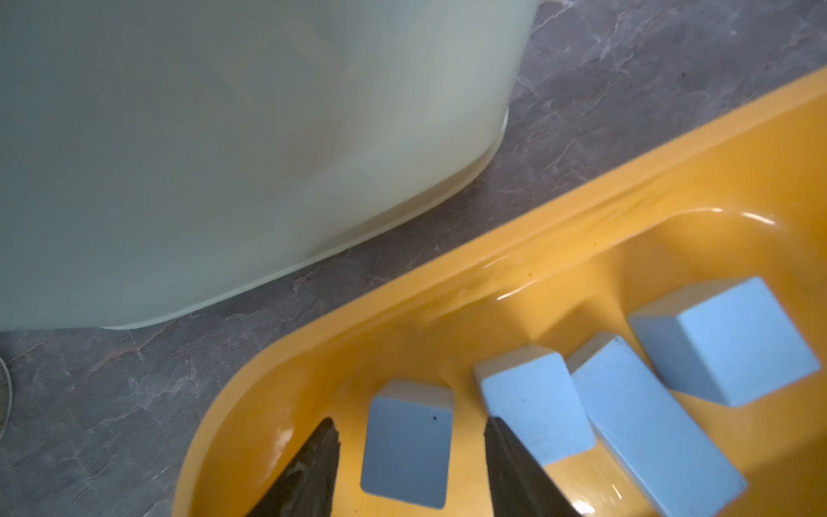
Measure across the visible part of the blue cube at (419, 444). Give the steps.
True size ≈ 2.9 cm
Opposite edges: (366, 438), (450, 448)
Size in the image = √((450 − 366)² + (448 − 438)²) = 85 px
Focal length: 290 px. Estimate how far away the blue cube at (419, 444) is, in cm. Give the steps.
Distance from the camera = focal length × true size / size in the image = 290 × 2.9 / 85 = 9.9 cm
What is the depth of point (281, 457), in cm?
10.7
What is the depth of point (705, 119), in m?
0.134
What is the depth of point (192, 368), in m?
0.148
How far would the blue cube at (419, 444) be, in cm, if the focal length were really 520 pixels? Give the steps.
Distance from the camera = focal length × true size / size in the image = 520 × 2.9 / 85 = 17.7 cm
